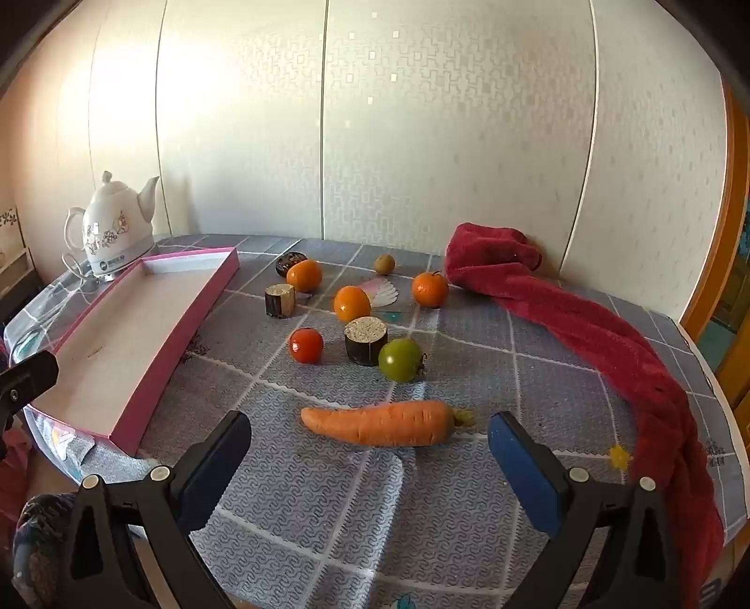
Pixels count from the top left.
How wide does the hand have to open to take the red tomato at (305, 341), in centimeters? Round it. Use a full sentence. Width-wise, the red tomato at (305, 341) comes in at 3cm.
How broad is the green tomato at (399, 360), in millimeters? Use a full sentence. Width-wise, the green tomato at (399, 360) comes in at 33mm.
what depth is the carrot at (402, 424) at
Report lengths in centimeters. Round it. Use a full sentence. The estimated depth of the carrot at (402, 424) from the camera is 16cm.
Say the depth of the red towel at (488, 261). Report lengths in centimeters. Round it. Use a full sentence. From the viewpoint of this photo, the red towel at (488, 261) is 30cm away.
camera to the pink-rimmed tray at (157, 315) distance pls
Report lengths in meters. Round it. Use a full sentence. The estimated depth of the pink-rimmed tray at (157, 315) from the camera is 0.27m.
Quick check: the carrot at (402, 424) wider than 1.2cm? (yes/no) Yes
